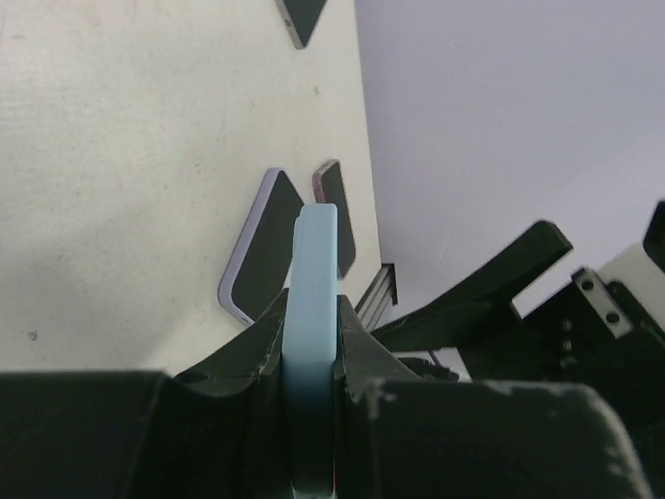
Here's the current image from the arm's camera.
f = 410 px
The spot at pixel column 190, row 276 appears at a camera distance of 30.1 centimetres.
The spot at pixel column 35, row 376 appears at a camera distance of 3.5 centimetres.
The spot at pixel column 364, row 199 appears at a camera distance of 65.9 centimetres.
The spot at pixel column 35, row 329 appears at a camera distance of 20.1 centimetres.
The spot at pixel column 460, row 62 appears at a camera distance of 62.7 centimetres.
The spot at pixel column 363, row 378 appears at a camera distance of 7.4 centimetres.
